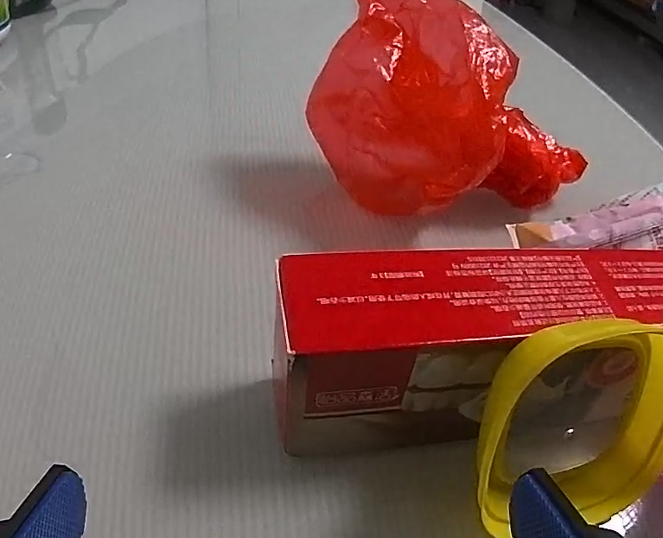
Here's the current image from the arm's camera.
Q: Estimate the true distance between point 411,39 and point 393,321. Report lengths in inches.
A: roughly 5.5in
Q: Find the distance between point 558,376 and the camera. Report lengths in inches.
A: roughly 5.8in
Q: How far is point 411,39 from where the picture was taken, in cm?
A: roughly 21.2cm
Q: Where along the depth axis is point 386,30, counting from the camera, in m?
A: roughly 0.218m
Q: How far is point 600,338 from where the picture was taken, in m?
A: roughly 0.128m
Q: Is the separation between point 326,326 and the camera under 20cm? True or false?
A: true
